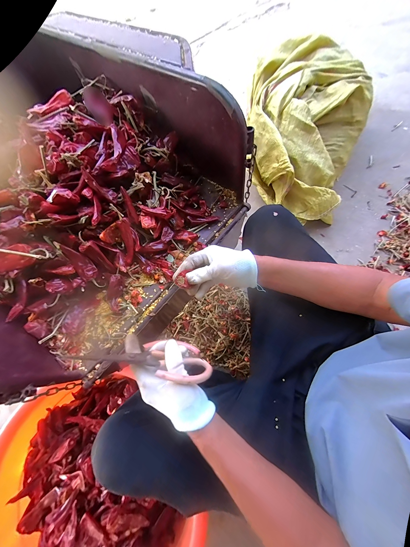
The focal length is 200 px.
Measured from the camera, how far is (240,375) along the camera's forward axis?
0.700 meters

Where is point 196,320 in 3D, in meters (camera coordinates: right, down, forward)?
(-0.034, 0.181, 0.757)

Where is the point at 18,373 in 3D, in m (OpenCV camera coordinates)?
(-0.281, 0.151, 0.298)

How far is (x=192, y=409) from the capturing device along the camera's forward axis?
0.267 meters

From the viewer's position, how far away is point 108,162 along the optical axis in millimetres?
407

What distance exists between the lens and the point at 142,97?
453mm

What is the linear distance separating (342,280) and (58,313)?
555 mm

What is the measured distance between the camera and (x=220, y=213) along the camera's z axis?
482mm

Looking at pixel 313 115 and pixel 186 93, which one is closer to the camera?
pixel 186 93

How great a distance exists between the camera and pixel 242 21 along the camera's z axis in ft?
4.913

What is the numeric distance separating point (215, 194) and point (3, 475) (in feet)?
3.207

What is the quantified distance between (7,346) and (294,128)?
99.3 centimetres

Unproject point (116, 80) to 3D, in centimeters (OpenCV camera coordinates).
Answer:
(-20.7, -45.1, 46.3)

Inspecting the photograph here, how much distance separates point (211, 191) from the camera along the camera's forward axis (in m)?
0.507

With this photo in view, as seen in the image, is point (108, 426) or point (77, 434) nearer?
point (108, 426)

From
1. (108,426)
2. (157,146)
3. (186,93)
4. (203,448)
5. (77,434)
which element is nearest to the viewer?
(203,448)

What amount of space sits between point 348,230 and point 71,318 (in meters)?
1.027

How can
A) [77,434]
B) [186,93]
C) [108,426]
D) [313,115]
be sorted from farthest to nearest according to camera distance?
[313,115]
[77,434]
[186,93]
[108,426]

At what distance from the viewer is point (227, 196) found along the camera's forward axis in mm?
496

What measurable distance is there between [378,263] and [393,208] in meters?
0.264

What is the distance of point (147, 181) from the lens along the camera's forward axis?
1.402ft

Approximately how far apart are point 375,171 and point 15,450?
172.4 centimetres

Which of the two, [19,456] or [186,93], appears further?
[19,456]
